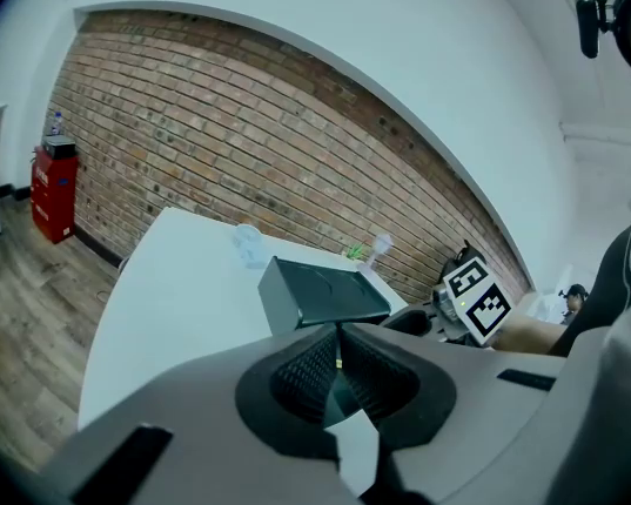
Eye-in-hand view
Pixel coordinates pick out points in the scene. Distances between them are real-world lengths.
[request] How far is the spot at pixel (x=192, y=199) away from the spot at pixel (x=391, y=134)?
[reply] I'd say 96.8 cm.
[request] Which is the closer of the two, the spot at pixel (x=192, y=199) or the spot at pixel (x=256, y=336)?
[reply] The spot at pixel (x=256, y=336).
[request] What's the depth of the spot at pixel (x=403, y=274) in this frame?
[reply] Looks like 102.0 cm.
